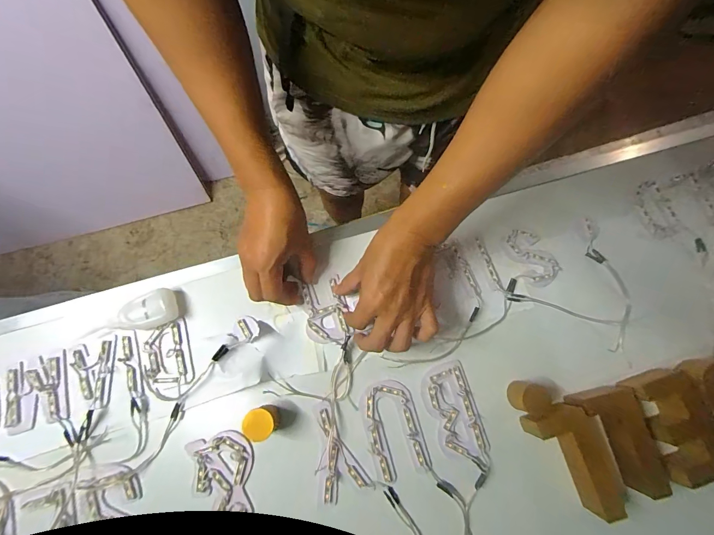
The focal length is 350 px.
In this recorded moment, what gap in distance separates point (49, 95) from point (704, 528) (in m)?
1.63

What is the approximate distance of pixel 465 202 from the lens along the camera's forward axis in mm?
329

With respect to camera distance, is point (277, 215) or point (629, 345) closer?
point (277, 215)

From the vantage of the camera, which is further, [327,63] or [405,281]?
[327,63]

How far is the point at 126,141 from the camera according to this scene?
129.3 centimetres

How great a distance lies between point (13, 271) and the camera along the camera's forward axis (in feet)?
3.83

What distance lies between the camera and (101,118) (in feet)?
3.87

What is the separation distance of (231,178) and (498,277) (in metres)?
1.14

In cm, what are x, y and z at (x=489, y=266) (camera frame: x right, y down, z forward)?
(17.3, -0.1, 45.6)

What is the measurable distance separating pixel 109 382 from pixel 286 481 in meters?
0.24

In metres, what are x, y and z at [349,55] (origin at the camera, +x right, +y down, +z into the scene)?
(-0.008, -0.240, 0.396)

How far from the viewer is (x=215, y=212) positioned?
1.29 meters

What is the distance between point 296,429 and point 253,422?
0.06 m

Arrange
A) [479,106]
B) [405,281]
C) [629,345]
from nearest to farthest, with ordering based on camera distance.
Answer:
[479,106] → [405,281] → [629,345]

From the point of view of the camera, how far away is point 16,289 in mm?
1158

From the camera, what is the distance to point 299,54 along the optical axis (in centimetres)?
40.5

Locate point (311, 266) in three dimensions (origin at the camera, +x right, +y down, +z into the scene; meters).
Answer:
(-0.056, -0.002, 0.434)

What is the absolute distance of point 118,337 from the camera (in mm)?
433

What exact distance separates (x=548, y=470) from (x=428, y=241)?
1.025 feet

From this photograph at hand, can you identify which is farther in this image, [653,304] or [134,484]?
[653,304]

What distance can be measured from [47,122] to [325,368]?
1.23 metres

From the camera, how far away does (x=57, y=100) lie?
3.389ft

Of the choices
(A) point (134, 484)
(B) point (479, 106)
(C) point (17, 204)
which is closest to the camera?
(B) point (479, 106)
